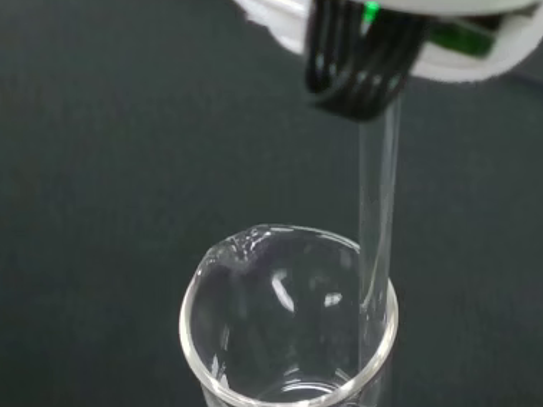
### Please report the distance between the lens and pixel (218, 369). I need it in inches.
11.6

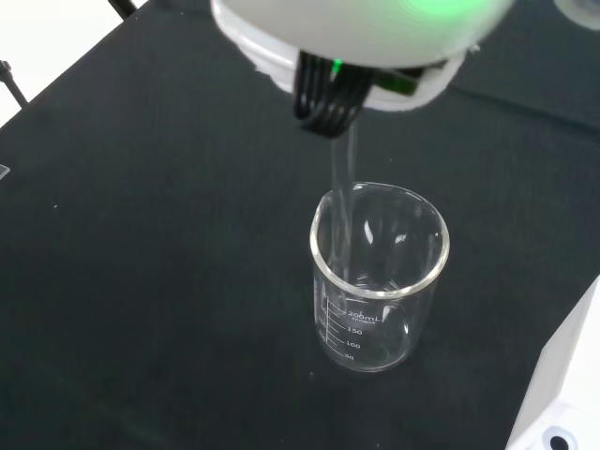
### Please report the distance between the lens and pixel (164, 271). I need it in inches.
15.2

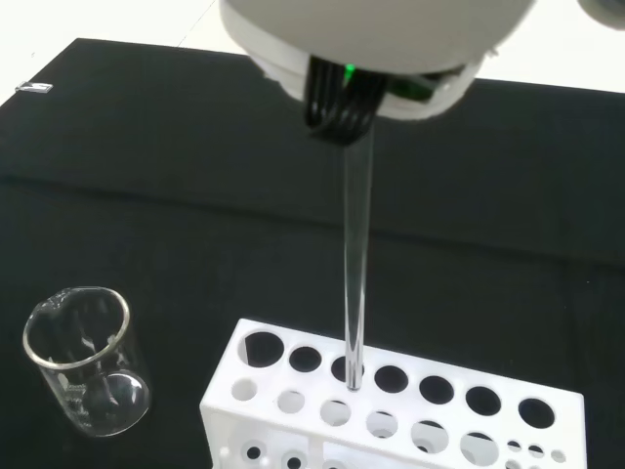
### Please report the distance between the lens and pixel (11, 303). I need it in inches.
21.3

